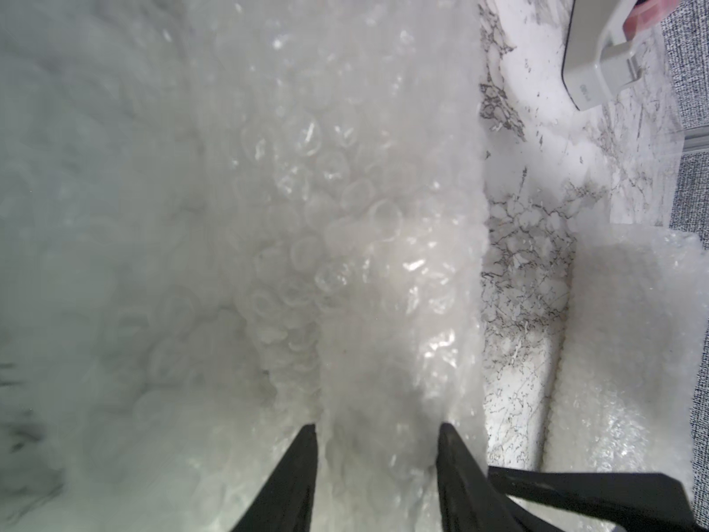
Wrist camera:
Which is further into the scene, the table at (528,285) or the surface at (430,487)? table at (528,285)
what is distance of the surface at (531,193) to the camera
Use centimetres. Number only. 22.2
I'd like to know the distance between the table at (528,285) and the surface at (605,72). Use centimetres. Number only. 16.5
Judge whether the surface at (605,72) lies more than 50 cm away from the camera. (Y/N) N
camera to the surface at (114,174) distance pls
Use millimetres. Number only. 87
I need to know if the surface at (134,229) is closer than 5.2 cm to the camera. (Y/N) N
